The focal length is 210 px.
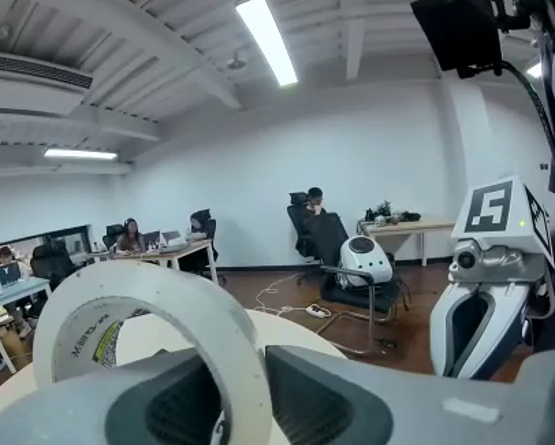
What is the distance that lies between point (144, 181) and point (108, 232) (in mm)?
1348

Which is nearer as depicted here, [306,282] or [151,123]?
[306,282]

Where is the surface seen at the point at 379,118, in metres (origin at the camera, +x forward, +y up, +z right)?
(2.536, 1.363, 1.353)

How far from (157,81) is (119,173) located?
2.29 m

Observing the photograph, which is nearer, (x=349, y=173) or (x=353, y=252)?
(x=353, y=252)

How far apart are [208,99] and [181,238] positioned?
2240 millimetres

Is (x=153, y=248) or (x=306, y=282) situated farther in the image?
(x=306, y=282)

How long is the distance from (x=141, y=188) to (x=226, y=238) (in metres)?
2.06

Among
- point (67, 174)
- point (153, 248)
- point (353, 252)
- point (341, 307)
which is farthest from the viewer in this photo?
point (67, 174)

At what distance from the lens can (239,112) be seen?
2.90 m

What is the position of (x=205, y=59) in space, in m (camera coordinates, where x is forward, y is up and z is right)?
(1.951, 1.873, -0.727)

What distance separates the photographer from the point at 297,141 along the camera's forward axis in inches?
110.59

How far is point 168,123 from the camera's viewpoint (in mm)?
3166

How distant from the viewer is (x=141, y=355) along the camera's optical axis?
1.358 feet

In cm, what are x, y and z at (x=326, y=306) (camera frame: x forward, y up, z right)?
(197.9, -82.6, 50.7)

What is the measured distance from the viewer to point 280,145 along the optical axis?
2.86 m

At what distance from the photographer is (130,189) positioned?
11.630ft

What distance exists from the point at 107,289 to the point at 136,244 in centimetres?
298.8

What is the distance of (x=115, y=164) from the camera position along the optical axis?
3.29m

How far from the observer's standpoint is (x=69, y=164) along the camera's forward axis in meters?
2.42

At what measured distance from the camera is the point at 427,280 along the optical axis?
2254mm

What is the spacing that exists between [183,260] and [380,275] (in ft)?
7.46

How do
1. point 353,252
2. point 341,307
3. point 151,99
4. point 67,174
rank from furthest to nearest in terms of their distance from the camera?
point 67,174 → point 151,99 → point 341,307 → point 353,252
